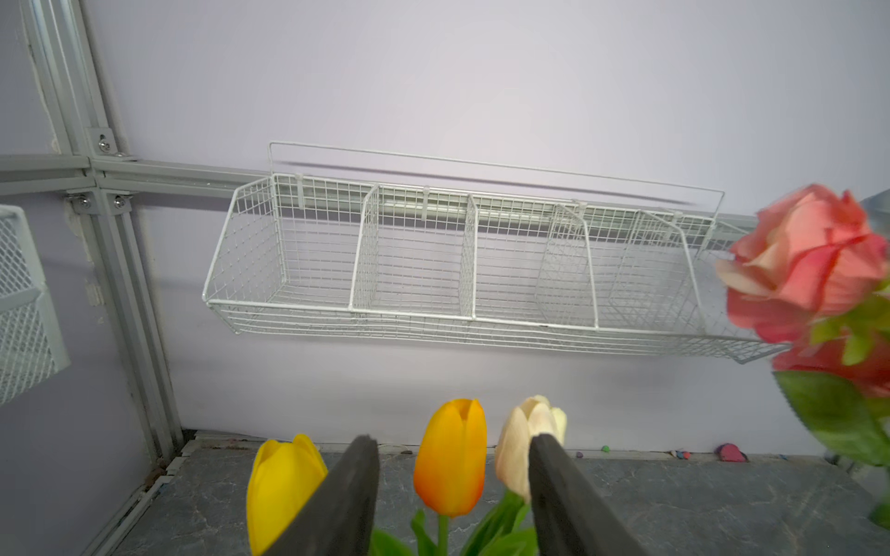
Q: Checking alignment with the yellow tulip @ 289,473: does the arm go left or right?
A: left
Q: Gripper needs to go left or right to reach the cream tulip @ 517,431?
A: right
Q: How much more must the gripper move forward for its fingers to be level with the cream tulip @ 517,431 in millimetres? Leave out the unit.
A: 43
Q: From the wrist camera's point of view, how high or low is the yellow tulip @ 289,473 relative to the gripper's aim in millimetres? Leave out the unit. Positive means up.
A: -42
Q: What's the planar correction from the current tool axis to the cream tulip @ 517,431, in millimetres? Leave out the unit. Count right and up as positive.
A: (34, -47)
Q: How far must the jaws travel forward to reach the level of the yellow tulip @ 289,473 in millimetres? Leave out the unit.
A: 20
